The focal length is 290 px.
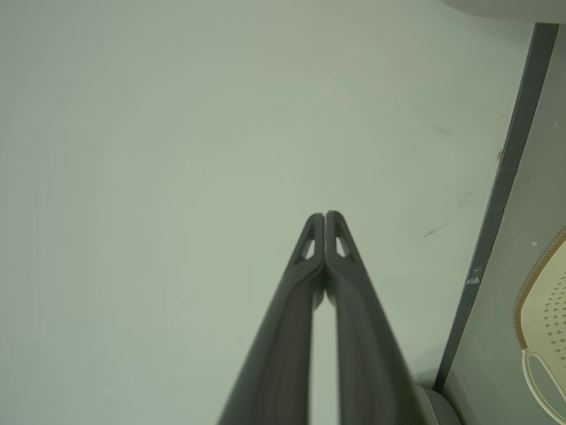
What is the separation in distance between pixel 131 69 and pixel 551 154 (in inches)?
27.90

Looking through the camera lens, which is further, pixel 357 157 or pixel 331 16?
pixel 357 157

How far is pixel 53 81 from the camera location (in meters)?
0.45

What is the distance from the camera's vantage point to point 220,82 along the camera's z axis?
47.5 cm

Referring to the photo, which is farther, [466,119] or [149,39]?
[466,119]

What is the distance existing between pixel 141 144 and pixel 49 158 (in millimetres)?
148

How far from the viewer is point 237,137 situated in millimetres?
518

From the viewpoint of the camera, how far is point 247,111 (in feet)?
1.65

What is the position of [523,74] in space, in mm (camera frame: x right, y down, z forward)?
(440, -253, 488)

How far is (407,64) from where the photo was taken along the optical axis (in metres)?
0.47

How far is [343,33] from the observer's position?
44.1 cm

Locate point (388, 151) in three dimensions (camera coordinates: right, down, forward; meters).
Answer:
(0.208, -0.121, 0.561)

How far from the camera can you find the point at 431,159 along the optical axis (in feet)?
1.90

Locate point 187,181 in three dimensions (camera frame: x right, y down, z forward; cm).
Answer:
(-17.1, -5.7, 54.8)

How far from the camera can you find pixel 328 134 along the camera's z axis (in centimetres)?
53.3

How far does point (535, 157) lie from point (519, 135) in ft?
0.19

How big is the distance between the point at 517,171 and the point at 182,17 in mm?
665

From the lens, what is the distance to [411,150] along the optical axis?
0.56 metres

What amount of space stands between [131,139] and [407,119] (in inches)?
19.09

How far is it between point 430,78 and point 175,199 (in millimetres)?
506
